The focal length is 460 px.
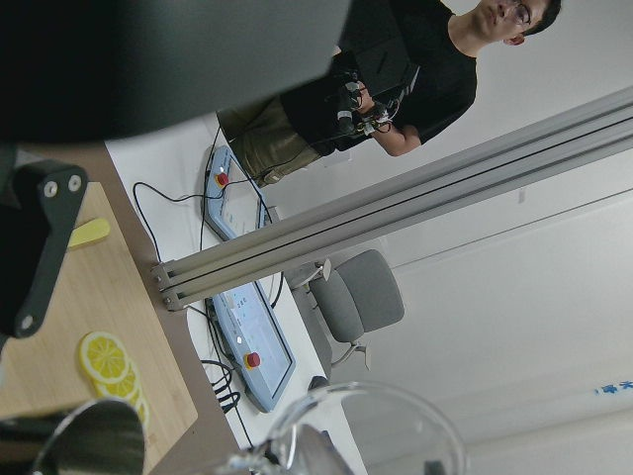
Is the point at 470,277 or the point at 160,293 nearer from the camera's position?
the point at 160,293

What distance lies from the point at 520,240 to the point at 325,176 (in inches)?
42.27

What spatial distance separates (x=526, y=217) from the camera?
7.656 ft

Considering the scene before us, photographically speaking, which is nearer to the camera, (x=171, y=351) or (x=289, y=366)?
(x=171, y=351)

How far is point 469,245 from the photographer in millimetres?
2423

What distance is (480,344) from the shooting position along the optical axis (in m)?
2.528

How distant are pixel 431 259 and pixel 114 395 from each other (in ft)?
7.146

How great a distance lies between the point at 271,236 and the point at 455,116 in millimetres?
1176

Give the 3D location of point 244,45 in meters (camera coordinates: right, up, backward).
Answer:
(-0.010, 0.027, -0.066)

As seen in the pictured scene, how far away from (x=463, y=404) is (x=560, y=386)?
0.523 meters

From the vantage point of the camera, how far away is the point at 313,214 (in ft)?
1.847

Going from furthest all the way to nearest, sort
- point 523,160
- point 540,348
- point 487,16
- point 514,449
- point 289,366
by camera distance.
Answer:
point 540,348
point 514,449
point 487,16
point 289,366
point 523,160

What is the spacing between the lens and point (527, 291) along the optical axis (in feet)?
7.907

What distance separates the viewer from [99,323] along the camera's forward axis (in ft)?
1.624

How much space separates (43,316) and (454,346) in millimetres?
2618

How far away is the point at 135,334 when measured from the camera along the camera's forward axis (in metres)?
0.541

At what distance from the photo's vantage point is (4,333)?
15.5cm

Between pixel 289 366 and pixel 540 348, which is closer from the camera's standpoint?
pixel 289 366

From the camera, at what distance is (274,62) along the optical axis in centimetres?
7.4

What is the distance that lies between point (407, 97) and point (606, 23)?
1278mm

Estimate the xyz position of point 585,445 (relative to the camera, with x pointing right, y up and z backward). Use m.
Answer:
(1.234, -0.969, -2.100)

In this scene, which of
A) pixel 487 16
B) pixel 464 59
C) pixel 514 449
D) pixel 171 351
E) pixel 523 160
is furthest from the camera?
pixel 514 449

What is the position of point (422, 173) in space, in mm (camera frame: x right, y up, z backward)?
(121, 72, -528)
